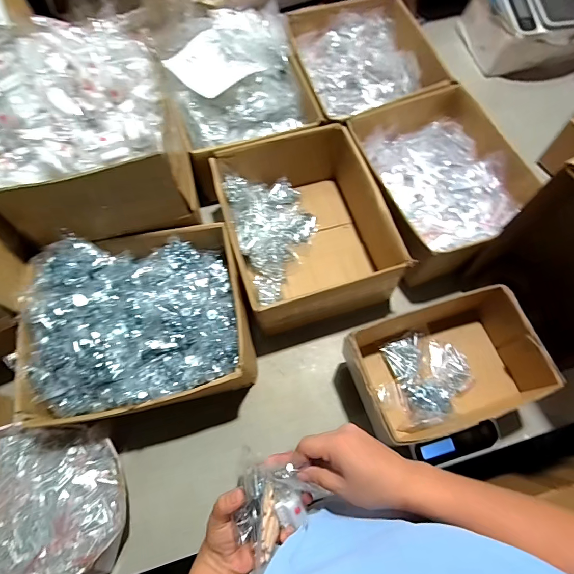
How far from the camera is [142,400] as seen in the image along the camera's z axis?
47.1 cm

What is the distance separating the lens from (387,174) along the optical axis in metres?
0.71

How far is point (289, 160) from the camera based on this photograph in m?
0.74

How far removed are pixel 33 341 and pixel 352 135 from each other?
623mm

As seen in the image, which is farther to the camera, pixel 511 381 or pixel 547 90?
pixel 547 90

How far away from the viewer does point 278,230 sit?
0.70m

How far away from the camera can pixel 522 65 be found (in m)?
0.88

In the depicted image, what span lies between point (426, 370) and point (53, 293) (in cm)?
57.3

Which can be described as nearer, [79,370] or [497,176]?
[79,370]

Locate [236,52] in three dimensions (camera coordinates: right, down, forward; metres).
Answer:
(-0.096, -0.448, 0.740)

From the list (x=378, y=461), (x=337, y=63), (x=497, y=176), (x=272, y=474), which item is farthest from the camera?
(x=337, y=63)

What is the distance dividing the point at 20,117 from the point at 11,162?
0.06 meters

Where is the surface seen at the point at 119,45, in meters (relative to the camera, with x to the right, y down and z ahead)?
(-0.240, -0.343, 0.558)

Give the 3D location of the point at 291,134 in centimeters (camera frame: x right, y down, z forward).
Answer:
(1.0, -27.9, 69.4)

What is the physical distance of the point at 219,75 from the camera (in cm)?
72.6

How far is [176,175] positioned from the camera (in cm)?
55.4

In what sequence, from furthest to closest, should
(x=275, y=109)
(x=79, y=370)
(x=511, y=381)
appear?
(x=275, y=109) → (x=511, y=381) → (x=79, y=370)

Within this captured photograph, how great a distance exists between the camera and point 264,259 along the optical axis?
648 millimetres

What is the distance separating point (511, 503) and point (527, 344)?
0.26m

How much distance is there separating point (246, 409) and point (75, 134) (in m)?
0.48

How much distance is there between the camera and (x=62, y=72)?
549mm

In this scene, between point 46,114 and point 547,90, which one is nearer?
point 46,114

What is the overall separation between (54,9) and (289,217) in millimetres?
728
